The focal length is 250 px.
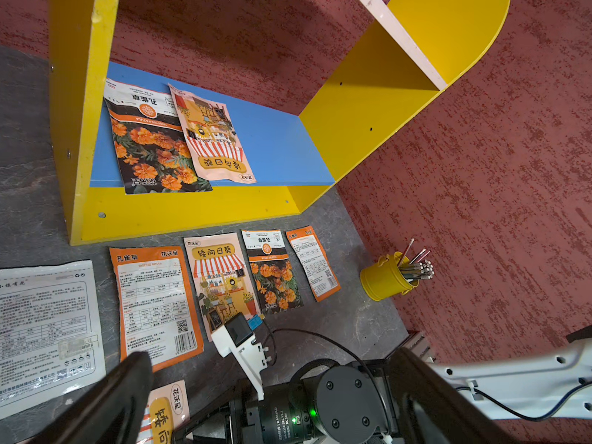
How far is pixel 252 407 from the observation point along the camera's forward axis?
25.6cm

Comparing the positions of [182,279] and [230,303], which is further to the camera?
[230,303]

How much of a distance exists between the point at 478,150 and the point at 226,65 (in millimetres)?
688

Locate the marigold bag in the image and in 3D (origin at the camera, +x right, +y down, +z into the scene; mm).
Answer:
[152,141], at (-191, -99, 311)

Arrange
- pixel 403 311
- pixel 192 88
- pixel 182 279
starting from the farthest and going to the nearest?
pixel 403 311 → pixel 192 88 → pixel 182 279

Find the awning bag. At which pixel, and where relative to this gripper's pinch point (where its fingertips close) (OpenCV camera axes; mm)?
[215, 138], offset (-122, -176, 298)

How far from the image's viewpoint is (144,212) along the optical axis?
0.397m

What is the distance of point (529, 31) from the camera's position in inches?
25.29

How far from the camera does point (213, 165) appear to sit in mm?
361

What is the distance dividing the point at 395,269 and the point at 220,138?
52.1 cm

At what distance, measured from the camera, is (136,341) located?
1.034ft

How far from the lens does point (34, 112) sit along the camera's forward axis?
36.0cm

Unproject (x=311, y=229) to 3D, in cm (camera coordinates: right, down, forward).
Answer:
(3.8, 2.0, 69.9)

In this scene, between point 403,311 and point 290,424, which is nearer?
point 290,424

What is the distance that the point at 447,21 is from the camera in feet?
1.463

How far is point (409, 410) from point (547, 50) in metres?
0.861

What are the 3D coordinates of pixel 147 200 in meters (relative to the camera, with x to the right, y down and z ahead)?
(-0.262, -0.035, 0.410)

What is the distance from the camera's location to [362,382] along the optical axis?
9.56 inches

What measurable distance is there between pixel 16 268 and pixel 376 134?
617mm
